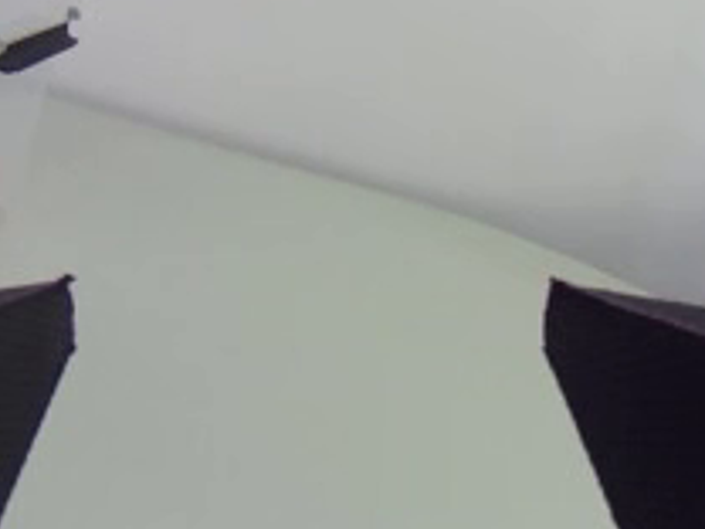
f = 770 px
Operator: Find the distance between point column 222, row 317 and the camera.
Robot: Somewhere near 52.2 centimeters.
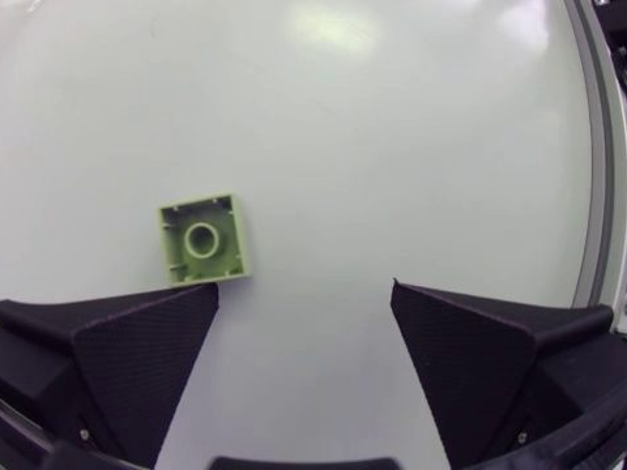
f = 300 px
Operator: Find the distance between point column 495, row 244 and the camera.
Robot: Somewhere near 13.9 centimeters.
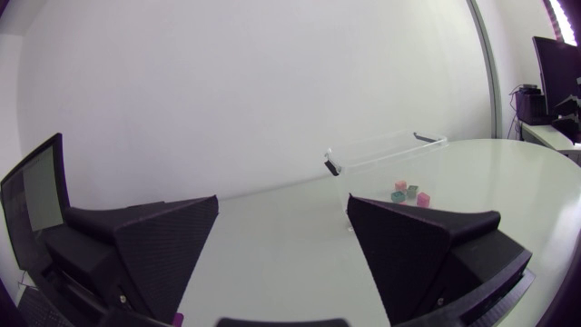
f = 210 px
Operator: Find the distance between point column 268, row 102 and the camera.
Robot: Somewhere near 75.9 centimeters.
